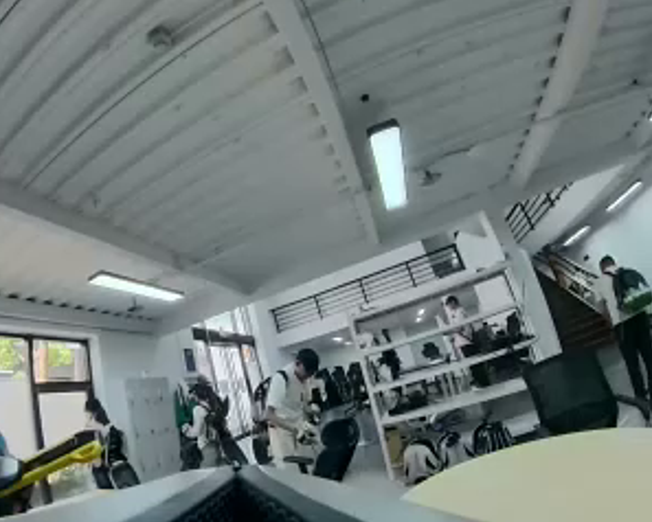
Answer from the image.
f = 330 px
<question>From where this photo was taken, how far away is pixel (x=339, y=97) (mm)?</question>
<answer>It's about 2124 mm away.</answer>
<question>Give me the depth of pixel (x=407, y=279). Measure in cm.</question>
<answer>Roughly 922.8 cm.</answer>
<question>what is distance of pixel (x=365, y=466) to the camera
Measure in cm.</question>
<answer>Roughly 383.5 cm from the viewpoint.</answer>
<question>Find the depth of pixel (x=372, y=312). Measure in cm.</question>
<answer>Looks like 381.8 cm.</answer>
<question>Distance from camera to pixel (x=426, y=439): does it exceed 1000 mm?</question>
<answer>Yes</answer>
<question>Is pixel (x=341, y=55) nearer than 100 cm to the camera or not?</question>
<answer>No</answer>
